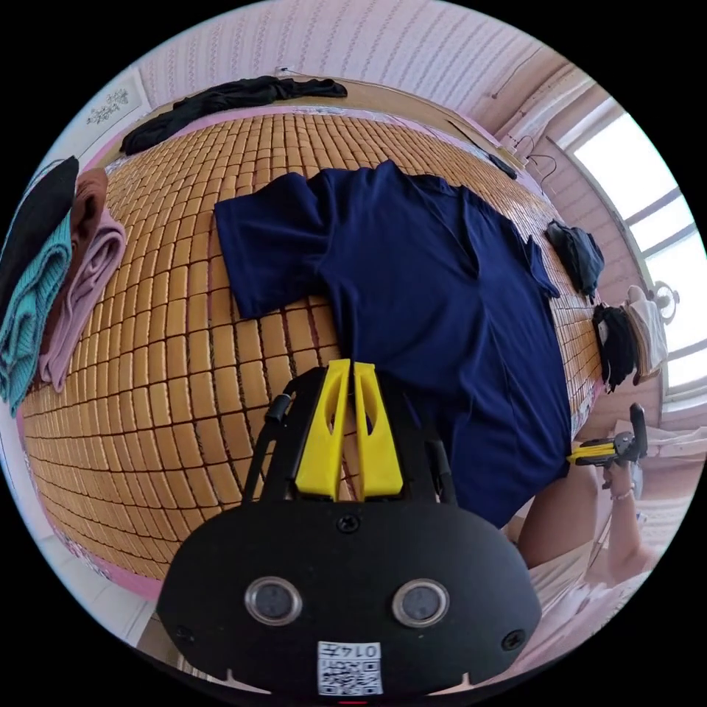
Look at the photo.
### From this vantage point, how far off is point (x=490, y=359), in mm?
Approx. 236 mm.

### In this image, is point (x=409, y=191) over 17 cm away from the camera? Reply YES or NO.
YES.

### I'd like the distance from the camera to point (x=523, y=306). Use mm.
Approx. 288 mm.

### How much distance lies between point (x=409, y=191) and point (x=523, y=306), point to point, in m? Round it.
Approx. 0.27 m.

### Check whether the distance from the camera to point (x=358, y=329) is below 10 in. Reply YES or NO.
YES.

